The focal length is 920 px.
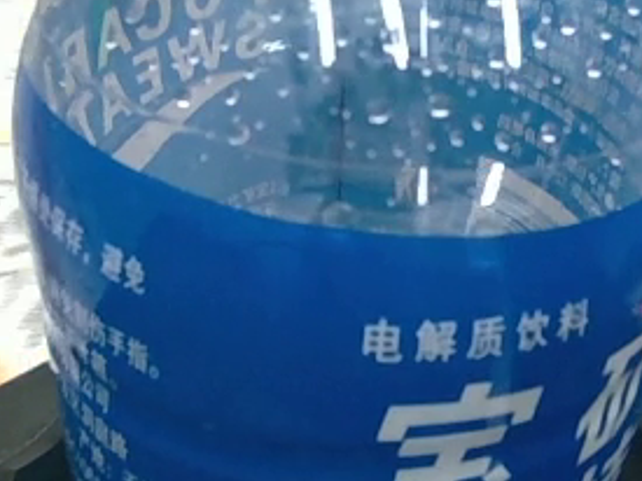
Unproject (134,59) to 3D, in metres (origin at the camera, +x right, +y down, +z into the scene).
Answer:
(-0.013, -0.013, 0.064)

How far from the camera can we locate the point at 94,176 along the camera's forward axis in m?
0.062

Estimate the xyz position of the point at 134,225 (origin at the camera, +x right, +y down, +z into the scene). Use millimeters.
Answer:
(-12, -1, 60)

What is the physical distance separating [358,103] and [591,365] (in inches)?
0.99

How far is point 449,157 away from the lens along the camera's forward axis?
0.060m

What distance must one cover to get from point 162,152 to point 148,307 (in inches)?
0.40

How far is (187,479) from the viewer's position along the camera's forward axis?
0.067 metres

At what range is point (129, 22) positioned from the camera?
65 mm

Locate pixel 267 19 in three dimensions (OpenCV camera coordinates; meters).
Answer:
(-0.004, -0.015, 0.063)

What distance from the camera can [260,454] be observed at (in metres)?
0.063

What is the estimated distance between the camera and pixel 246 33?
2.48 inches

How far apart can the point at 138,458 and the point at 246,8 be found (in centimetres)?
3.4

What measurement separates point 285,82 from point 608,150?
0.023m

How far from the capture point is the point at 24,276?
1.300 feet

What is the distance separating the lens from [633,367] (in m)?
0.070

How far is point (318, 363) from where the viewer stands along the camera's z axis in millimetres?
59

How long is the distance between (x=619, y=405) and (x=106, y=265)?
0.132 ft
